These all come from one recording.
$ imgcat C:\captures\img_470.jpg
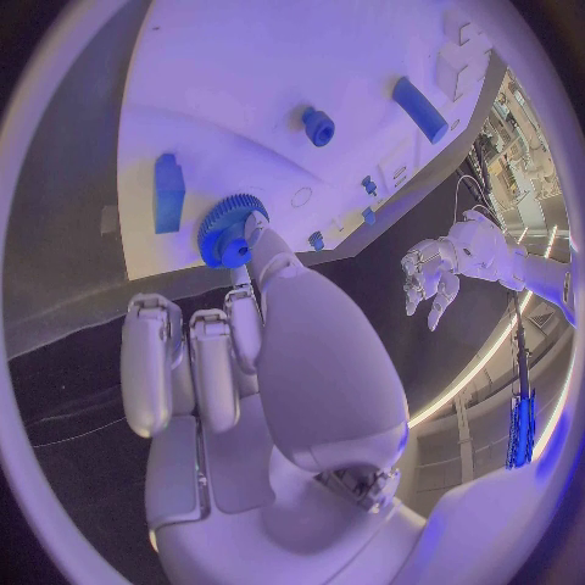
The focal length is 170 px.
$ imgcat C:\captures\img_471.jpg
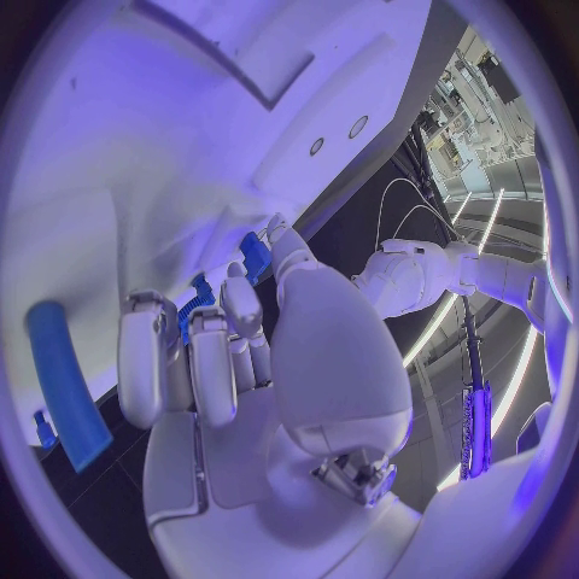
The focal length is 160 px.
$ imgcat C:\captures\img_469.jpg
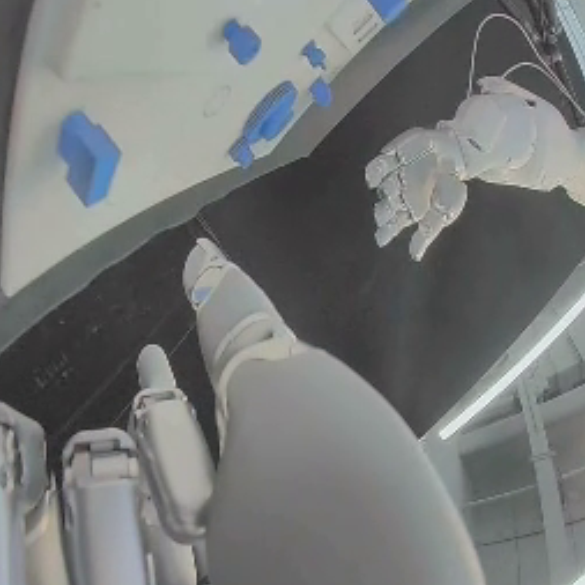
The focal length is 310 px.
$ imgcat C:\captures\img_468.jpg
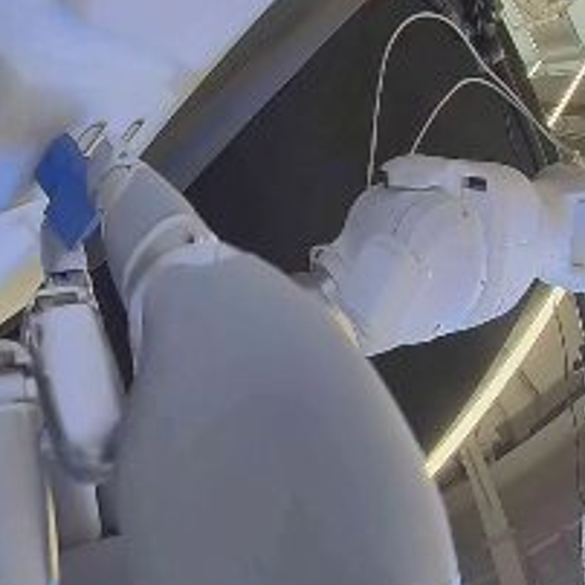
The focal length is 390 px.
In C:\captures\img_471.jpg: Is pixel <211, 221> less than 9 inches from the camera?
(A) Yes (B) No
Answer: (A) Yes
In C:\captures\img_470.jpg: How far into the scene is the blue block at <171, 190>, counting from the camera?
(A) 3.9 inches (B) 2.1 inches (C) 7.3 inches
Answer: (B) 2.1 inches
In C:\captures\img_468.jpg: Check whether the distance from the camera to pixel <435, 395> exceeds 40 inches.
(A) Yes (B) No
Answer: (A) Yes
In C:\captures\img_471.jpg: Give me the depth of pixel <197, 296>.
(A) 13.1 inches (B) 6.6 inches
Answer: (B) 6.6 inches
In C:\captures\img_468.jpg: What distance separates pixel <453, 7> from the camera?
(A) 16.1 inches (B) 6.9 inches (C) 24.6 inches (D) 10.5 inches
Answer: (C) 24.6 inches
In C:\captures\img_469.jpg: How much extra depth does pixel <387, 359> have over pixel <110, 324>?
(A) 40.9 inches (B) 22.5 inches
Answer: (B) 22.5 inches
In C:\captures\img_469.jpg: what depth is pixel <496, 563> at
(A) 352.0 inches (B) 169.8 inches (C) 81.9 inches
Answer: (C) 81.9 inches
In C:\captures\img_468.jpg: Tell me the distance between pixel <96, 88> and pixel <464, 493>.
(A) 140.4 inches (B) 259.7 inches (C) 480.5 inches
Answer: (A) 140.4 inches
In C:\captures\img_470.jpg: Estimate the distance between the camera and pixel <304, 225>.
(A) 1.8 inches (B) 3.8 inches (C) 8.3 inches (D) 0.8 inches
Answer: (C) 8.3 inches
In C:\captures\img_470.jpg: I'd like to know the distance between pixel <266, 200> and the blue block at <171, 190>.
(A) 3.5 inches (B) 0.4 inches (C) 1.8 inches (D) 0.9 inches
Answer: (A) 3.5 inches
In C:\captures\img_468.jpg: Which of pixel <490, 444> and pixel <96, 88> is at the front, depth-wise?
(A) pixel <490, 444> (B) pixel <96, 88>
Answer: (B) pixel <96, 88>
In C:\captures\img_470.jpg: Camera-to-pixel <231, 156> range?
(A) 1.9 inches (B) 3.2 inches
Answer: (B) 3.2 inches
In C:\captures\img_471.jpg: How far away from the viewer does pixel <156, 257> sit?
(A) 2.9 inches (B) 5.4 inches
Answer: (A) 2.9 inches
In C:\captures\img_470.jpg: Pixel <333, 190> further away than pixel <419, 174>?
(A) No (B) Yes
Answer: (A) No
